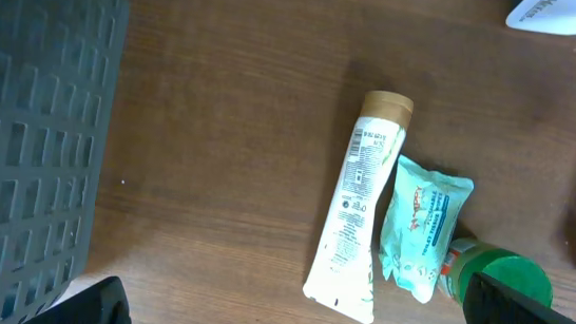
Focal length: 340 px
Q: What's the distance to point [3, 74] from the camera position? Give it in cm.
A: I'd estimate 19.7 cm.
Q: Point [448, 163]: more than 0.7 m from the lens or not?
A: No.
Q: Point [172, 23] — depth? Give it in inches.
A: That's 14.5 in.
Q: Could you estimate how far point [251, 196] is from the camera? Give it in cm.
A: 35.9 cm, roughly.
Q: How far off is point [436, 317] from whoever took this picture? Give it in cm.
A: 35.0 cm.
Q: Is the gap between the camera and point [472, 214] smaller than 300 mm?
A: No.
